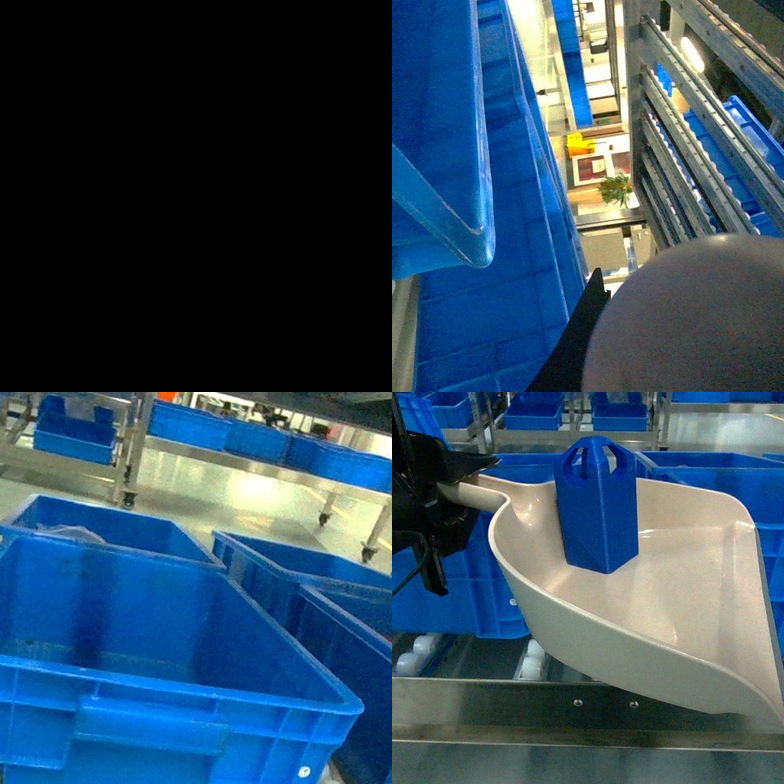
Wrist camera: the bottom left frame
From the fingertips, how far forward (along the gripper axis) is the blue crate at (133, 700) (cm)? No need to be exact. 19 centimetres
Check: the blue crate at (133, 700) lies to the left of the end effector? yes
